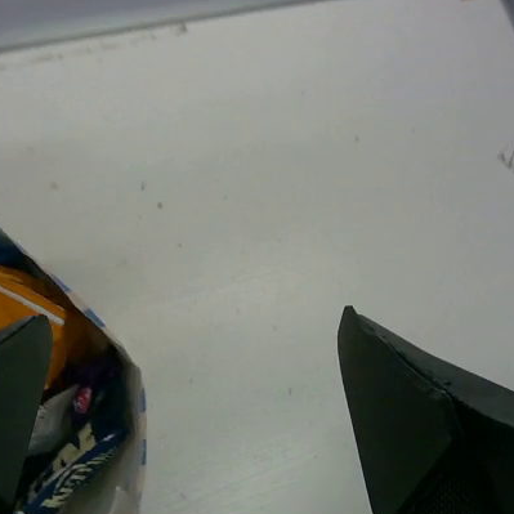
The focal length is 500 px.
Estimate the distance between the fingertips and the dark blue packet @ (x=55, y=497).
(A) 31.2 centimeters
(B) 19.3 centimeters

B

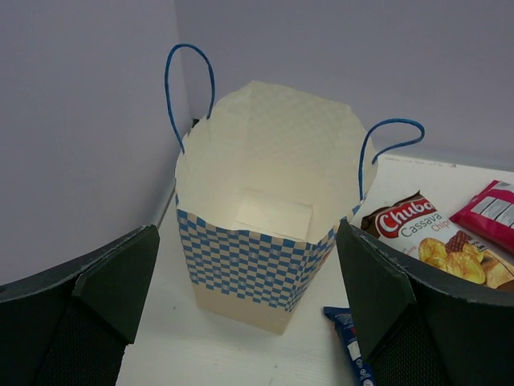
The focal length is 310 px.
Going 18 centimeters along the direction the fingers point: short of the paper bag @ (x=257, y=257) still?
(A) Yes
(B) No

B

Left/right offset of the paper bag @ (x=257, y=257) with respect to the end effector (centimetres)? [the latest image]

0.4 centimeters right

